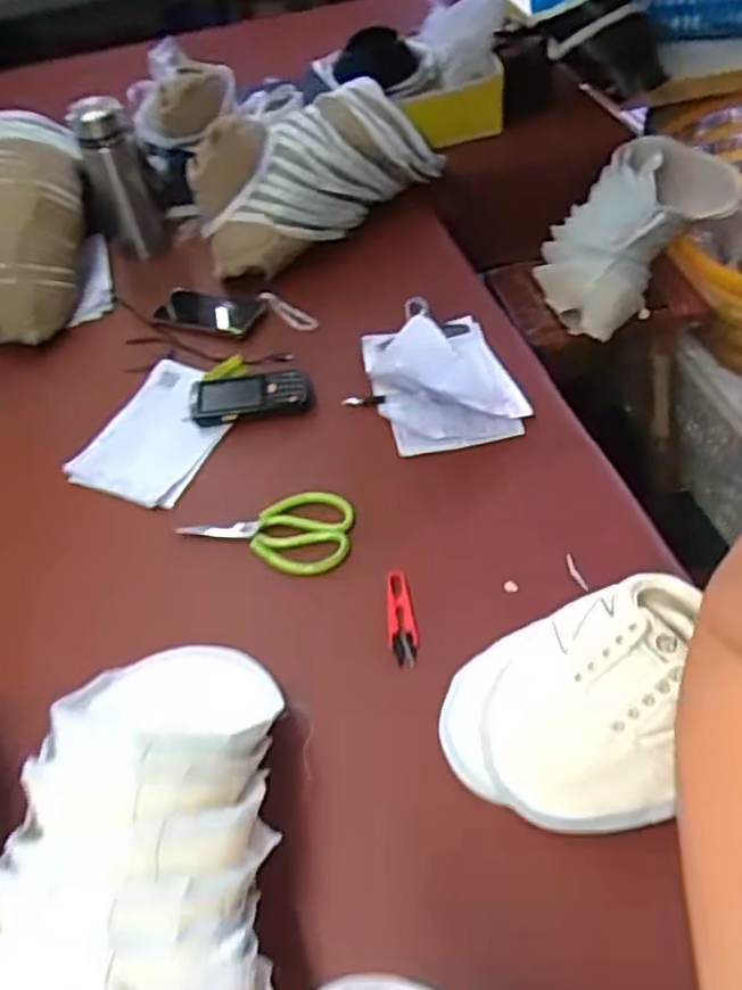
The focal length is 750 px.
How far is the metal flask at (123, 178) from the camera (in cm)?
116.4
